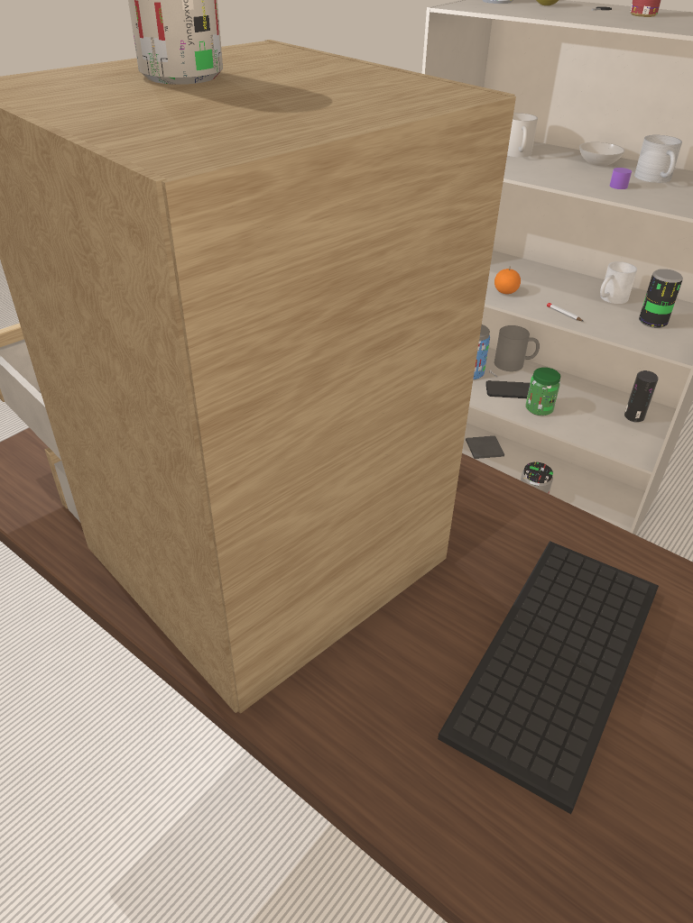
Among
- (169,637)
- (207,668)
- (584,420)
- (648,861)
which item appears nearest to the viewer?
(648,861)

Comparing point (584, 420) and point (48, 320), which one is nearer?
point (48, 320)

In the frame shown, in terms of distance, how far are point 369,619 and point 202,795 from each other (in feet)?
2.836

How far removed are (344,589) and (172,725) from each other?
3.292ft

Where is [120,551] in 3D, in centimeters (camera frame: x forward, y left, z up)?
(75.6, 24.0, -9.5)

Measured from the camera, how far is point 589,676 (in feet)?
2.346

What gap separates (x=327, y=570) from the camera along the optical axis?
679 mm

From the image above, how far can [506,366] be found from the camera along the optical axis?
208.5 centimetres

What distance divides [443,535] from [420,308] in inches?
12.78

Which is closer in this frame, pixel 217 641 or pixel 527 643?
pixel 217 641

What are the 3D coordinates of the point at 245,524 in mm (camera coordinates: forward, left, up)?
(560, 79, -49)

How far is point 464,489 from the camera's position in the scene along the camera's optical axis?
0.957 m

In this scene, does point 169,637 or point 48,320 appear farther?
point 169,637

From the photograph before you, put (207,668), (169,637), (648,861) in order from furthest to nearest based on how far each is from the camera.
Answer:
1. (169,637)
2. (207,668)
3. (648,861)

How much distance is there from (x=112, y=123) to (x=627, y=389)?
1815 millimetres

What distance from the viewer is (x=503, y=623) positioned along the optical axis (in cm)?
77.0

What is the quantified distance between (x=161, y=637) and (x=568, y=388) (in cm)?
156.1

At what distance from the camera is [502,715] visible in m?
0.681

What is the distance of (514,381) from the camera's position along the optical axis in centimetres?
205.1

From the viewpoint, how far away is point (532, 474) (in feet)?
6.695

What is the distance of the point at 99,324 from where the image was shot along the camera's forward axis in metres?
0.521

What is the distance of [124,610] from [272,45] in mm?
602

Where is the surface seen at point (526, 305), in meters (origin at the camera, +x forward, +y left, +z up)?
(1.764, -0.445, 0.387)
